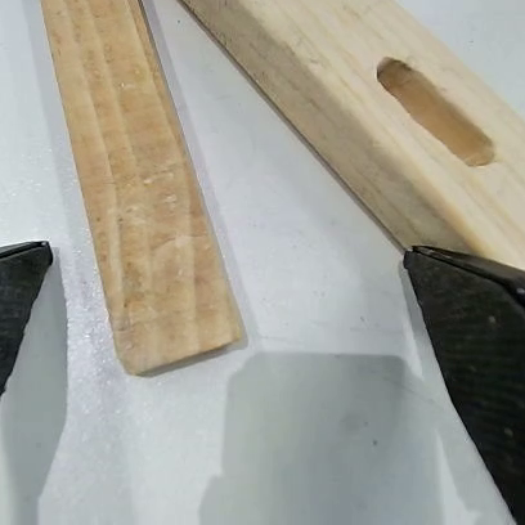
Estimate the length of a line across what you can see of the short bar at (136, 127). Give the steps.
Physical size ≈ 2.6 cm
Opposite edges: (72, 147), (177, 116)
Size in pixels = √((177 − 72)² + (147 − 116)²) = 109 px
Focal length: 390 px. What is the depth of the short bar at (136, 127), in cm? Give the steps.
Depth = focal length × physical size / size in pixels = 390 × 2.6 / 109 = 9.3 cm
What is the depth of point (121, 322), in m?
0.08
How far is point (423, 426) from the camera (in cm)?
8.9
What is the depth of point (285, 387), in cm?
8.9
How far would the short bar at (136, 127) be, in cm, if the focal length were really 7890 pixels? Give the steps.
Depth = focal length × physical size / size in pixels = 7890 × 2.6 / 109 = 188.2 cm
